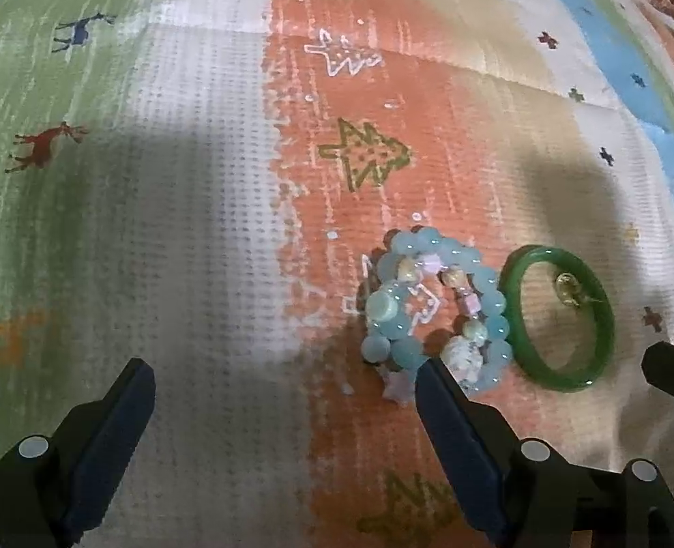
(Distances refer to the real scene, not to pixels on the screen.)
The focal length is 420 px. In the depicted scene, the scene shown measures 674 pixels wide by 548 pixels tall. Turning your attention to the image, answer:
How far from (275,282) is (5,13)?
0.782 ft

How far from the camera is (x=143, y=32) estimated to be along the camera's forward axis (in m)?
0.175

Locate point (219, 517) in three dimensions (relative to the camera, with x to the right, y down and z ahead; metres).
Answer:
(-0.036, 0.080, 0.117)

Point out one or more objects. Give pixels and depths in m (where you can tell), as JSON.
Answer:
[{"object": "striped cloth", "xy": [209, 232], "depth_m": 0.151}, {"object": "pale blue beaded bracelet", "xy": [434, 314]}, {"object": "green bangle", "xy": [561, 317]}]

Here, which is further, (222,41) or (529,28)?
(529,28)

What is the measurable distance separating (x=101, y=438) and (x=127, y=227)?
0.091 m

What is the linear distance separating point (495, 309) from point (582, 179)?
12.9cm

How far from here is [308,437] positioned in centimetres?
13.5

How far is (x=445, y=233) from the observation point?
182mm

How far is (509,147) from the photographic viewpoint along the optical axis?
0.218m

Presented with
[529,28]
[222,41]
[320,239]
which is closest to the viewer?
[320,239]

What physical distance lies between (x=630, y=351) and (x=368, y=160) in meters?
0.185

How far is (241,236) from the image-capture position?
154 millimetres

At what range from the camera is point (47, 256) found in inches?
5.03

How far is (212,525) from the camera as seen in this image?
0.377 feet

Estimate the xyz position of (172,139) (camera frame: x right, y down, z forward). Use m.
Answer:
(-0.068, -0.056, 0.160)

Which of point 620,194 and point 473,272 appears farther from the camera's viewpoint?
point 620,194

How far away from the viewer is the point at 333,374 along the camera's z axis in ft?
0.480
